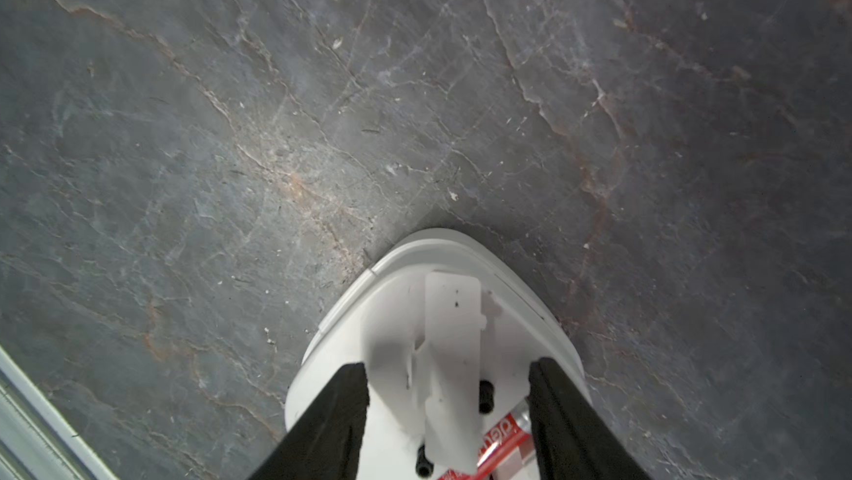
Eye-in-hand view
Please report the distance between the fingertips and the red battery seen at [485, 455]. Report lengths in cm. My estimate: 3.9cm.
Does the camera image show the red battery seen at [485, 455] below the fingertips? Yes.
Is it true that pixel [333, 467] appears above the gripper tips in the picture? No.
